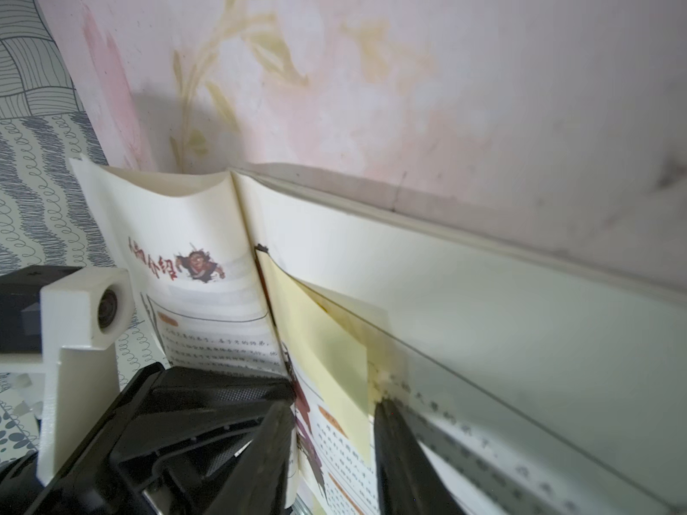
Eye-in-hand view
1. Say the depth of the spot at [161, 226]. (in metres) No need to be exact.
Roughly 0.12 metres.
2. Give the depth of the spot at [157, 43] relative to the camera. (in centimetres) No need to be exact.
Roughly 14 centimetres.
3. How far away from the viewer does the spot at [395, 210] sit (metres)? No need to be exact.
Roughly 0.07 metres.
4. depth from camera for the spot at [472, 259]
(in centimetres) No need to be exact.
Roughly 6 centimetres.
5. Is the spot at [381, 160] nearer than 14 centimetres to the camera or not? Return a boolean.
True
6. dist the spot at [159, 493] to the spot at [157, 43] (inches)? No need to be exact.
Roughly 8 inches.
